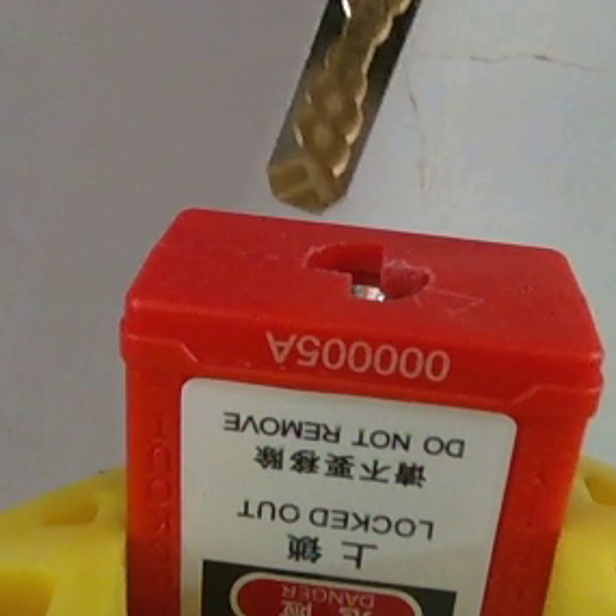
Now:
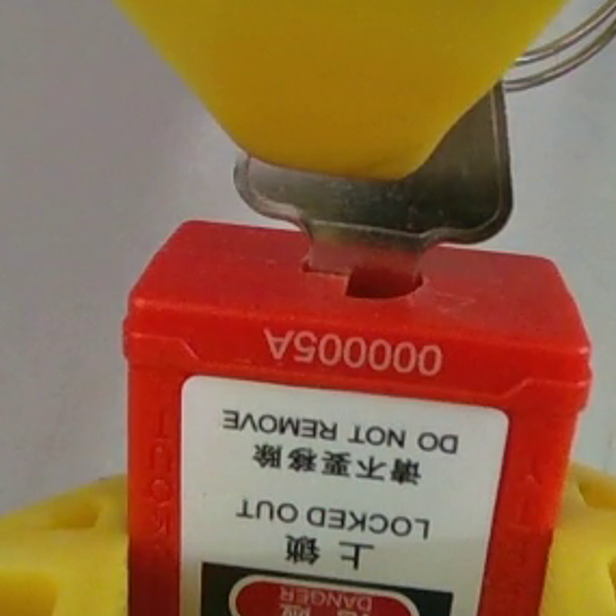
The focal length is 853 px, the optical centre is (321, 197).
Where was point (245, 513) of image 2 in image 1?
moved
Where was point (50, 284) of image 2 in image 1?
hidden
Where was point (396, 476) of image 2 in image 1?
moved
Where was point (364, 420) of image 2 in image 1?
moved
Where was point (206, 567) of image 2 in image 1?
moved
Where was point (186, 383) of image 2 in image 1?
moved
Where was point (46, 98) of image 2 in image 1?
[137, 168]
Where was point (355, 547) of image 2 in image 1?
moved
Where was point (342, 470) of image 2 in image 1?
moved
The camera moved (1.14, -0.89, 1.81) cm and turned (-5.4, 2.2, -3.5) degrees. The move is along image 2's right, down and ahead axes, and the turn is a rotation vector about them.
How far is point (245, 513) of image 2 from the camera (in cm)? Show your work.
Same point in image 1: it moved, so can't triangulate
Estimated depth: about 7.2 cm
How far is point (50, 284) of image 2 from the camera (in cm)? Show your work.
Same point in image 1: hidden, so can't triangulate
Estimated depth: about 21.8 cm
